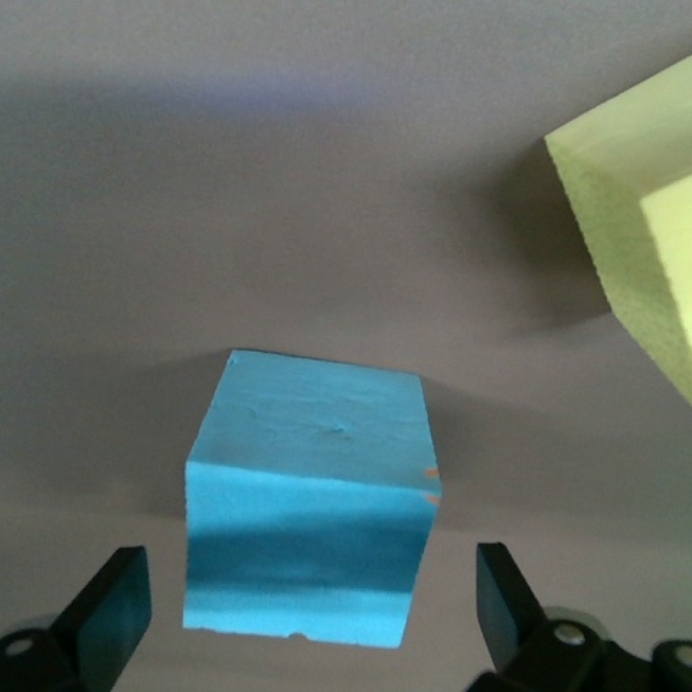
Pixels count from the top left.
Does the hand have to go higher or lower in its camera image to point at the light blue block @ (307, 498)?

Nudge it up.

